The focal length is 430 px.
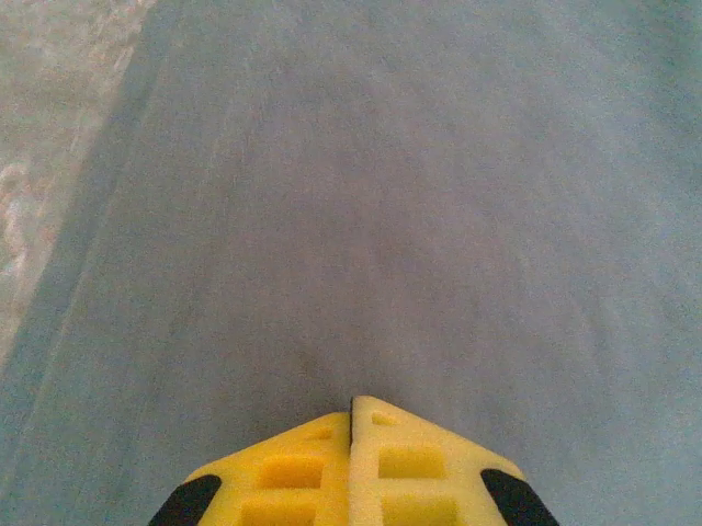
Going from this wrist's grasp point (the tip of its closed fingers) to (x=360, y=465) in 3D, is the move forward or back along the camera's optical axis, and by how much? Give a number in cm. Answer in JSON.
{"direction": "back", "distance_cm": 2.8}

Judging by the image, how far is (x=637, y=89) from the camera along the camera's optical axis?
0.105 metres

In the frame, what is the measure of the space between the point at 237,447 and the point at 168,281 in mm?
42

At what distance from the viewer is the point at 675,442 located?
11.4cm

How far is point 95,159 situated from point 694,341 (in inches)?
6.03

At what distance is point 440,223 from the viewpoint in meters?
0.102

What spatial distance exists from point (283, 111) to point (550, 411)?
98 millimetres

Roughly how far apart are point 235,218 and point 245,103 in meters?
0.025

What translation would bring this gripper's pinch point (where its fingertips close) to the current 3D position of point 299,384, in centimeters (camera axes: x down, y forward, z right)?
(-0.7, 0.7, -1.2)

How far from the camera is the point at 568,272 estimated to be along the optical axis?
0.350 feet

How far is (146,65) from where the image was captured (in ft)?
0.299

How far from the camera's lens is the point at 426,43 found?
0.322ft

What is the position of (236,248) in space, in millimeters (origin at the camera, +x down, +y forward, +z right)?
(-4, 96, -24)

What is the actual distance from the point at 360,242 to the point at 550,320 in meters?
0.052

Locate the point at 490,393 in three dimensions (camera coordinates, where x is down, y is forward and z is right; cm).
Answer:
(3.2, 10.7, 3.6)

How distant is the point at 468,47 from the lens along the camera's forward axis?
0.326ft

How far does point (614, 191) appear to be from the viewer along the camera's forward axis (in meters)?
0.107

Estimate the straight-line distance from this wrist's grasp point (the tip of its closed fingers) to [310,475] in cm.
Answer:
2.3

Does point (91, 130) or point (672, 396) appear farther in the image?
point (672, 396)

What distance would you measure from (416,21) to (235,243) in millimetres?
65

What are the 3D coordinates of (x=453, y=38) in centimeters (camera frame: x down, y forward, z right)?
(-5.2, 9.9, 2.5)

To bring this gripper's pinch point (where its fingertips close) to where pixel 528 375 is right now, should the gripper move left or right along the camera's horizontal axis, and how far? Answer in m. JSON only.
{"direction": "right", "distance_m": 0.044}

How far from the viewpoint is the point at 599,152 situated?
0.105 m
